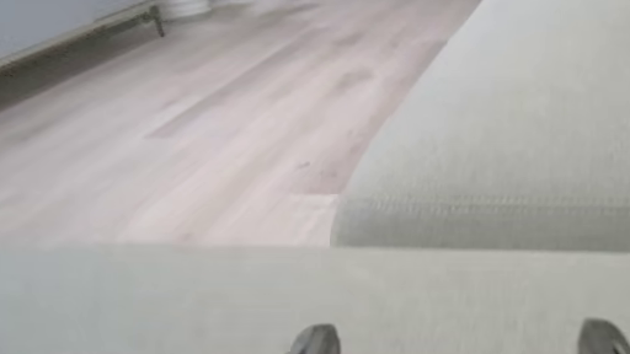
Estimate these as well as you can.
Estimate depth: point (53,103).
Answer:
2.40 metres
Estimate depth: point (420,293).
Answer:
0.35 metres
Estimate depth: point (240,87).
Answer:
2.21 metres
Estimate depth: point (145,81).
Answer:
2.46 metres
